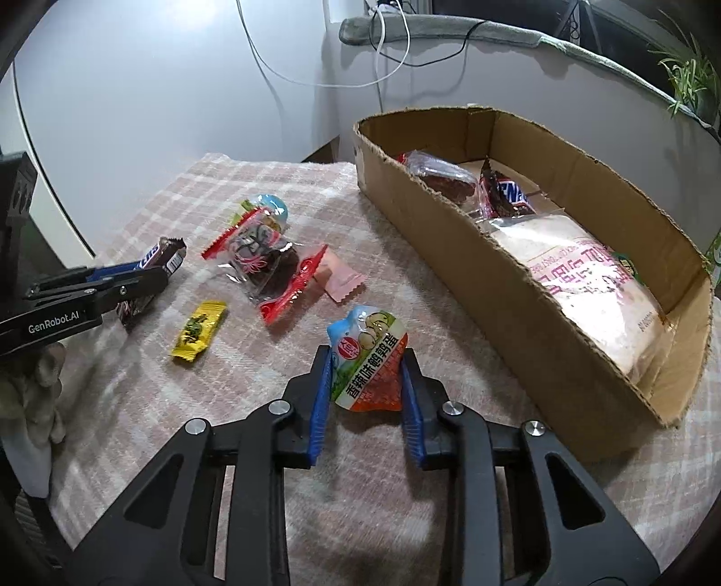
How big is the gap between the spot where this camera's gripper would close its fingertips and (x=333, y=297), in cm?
4.4

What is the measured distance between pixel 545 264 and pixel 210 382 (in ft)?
0.596

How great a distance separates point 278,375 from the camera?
0.431 ft

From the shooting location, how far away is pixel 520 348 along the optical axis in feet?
0.342

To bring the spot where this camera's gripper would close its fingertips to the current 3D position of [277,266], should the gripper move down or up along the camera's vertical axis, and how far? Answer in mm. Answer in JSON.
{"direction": "up", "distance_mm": 47}

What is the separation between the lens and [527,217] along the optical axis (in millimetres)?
145

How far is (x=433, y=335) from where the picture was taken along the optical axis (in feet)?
0.460

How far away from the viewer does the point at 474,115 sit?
218 millimetres

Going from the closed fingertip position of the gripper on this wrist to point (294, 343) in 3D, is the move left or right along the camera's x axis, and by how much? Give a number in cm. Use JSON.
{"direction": "left", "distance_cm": 3.7}

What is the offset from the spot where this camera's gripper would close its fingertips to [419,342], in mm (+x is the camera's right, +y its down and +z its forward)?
(28, -7, 9)

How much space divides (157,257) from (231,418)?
0.416 ft

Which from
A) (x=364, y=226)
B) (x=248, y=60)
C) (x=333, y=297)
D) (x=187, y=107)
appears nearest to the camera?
(x=333, y=297)

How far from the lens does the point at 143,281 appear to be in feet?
0.454

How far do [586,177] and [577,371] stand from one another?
0.189m

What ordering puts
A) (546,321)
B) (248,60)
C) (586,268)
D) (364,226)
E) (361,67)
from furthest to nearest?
(361,67) > (248,60) > (364,226) > (586,268) > (546,321)

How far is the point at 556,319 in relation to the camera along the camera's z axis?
0.242ft

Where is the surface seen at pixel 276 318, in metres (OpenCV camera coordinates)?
(-0.049, 0.019, 0.154)

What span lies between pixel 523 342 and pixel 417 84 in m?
0.595

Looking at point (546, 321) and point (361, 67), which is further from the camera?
point (361, 67)

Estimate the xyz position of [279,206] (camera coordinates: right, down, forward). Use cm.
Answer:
(-6.2, -5.8, 19.5)

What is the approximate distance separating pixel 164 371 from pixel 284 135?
0.510 metres

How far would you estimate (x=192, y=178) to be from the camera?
291 millimetres

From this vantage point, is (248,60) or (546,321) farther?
(248,60)

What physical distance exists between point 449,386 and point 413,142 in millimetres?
201

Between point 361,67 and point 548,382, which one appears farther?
point 361,67

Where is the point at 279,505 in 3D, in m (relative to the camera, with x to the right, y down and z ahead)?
(-0.018, 0.049, 0.045)

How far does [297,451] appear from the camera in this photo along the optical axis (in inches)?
2.46
